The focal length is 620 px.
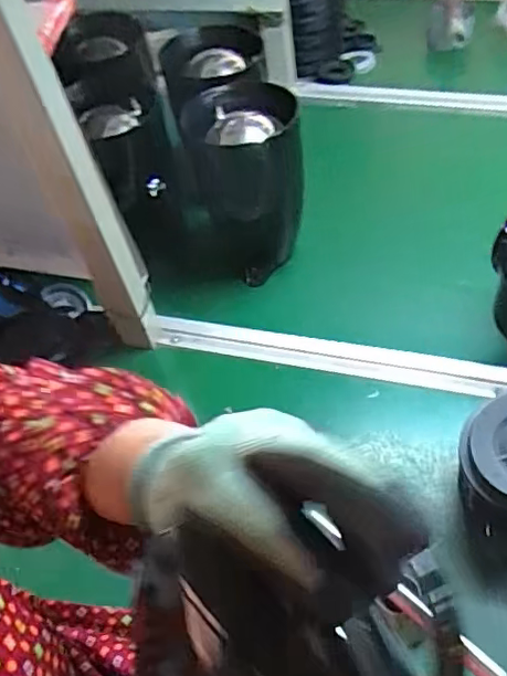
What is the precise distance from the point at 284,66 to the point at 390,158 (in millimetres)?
231

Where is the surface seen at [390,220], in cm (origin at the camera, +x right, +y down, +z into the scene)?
(22.8, -18.6, 105.1)

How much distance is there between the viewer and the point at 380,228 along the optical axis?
1061 mm

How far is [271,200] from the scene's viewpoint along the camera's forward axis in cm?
78.1

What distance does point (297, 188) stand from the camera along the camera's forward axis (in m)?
0.754

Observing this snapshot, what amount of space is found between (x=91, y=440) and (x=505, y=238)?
442mm

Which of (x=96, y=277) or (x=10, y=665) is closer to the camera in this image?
(x=10, y=665)

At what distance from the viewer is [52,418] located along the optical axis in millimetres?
338

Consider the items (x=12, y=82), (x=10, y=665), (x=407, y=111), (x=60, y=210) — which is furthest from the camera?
(x=407, y=111)

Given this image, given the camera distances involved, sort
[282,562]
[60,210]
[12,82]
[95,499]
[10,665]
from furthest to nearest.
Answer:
[60,210]
[12,82]
[95,499]
[10,665]
[282,562]

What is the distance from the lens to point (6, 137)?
61.5cm

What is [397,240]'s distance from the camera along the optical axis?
1043 millimetres

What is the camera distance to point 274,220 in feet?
2.628

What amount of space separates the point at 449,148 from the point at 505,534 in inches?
25.34

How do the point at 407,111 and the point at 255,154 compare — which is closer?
the point at 255,154

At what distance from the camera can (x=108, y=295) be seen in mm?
739

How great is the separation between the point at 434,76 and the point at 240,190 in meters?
0.617

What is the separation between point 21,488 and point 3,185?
40.7 centimetres

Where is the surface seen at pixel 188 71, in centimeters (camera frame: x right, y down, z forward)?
(-7.4, -31.6, 84.2)

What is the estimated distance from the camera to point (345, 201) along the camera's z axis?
1.046 metres

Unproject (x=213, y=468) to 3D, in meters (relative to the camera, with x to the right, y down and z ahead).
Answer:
(-0.015, 0.052, 0.240)

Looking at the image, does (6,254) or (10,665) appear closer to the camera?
(10,665)

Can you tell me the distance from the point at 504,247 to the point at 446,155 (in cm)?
43.5
